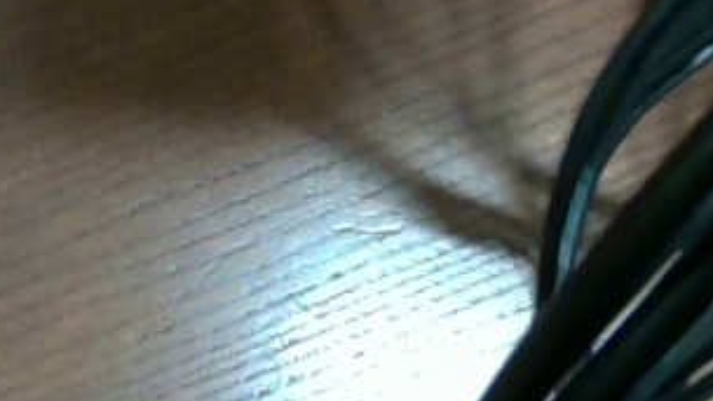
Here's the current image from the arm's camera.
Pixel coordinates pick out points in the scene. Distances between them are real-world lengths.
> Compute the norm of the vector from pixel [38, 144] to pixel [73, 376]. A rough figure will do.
47 mm
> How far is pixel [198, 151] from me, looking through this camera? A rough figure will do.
150 mm
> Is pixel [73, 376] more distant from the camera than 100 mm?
yes
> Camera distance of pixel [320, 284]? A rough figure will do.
159 mm
